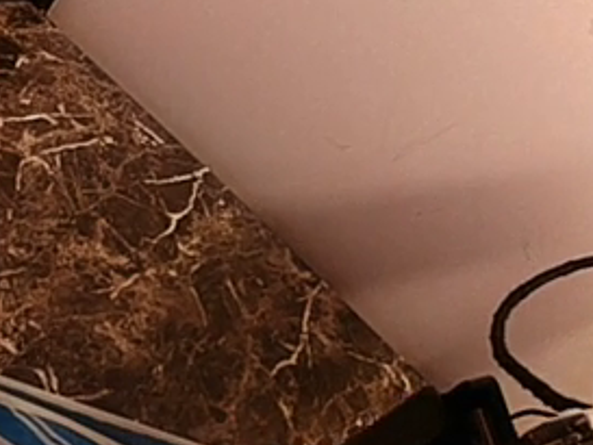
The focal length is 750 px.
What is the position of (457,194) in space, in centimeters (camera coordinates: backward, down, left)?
(-81.8, -3.3, -17.8)

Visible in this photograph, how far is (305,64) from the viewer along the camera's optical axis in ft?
2.709

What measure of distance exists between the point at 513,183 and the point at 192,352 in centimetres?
41.4

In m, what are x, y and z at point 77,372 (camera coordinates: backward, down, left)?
(-0.477, 0.098, 0.147)

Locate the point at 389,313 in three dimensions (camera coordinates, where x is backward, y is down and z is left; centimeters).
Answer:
(-88.2, 10.8, -11.2)

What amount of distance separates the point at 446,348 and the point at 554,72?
0.348 metres

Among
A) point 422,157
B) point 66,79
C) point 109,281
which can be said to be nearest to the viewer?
point 109,281

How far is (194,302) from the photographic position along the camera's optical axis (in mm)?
620

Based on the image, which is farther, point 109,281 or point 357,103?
point 357,103

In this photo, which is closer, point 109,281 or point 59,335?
point 59,335

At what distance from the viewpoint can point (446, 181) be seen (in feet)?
2.680

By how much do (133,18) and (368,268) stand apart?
0.410 m

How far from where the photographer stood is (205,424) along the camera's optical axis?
0.527 metres

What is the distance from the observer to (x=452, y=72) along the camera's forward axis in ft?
2.560

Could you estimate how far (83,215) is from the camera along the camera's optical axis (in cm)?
60.2

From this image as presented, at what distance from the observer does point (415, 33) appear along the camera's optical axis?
780 mm

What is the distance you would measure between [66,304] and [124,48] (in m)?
0.458

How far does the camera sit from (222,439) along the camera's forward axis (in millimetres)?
527

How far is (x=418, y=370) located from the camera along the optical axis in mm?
894

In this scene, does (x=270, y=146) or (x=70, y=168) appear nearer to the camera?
(x=70, y=168)

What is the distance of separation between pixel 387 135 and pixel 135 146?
27.4 centimetres

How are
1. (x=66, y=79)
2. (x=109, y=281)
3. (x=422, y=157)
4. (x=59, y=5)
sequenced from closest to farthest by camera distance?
(x=109, y=281) < (x=66, y=79) < (x=422, y=157) < (x=59, y=5)

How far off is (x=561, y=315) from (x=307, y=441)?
387mm
